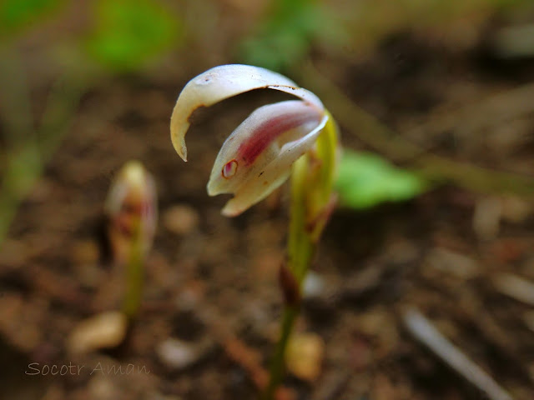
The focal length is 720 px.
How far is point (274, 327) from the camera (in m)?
0.123
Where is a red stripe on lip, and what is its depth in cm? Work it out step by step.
Position in the image: (273, 132)
Edges: (238, 154), (312, 108)
Size in the image = √((312 - 238)² + (154 - 108)²) = 87 px
True size ≈ 1.0 cm
Distance = focal length · true size / size in the image = 720 · 1.0 / 87 = 8.3 cm
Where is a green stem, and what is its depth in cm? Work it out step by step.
Position in the image: (134, 276)
Edges: (130, 319), (138, 222)
Size in the image = √((138 - 130)² + (319 - 222)²) = 97 px
True size ≈ 1.6 cm
Distance = focal length · true size / size in the image = 720 · 1.6 / 97 = 11.9 cm
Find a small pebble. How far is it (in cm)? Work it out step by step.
Position in the image: (98, 332)
Edges: (67, 346), (127, 321)
Size in the image = √((127 - 67)² + (346 - 321)²) = 65 px
True size ≈ 1.1 cm
Distance = focal length · true size / size in the image = 720 · 1.1 / 65 = 12.2 cm
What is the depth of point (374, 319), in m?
0.121
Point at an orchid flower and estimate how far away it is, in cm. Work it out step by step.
Position in the image: (254, 136)
Edges: (214, 67), (282, 182)
Size in the image = √((282 - 214)² + (182 - 67)²) = 134 px
True size ≈ 1.6 cm
Distance = focal length · true size / size in the image = 720 · 1.6 / 134 = 8.6 cm
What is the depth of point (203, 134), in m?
0.175
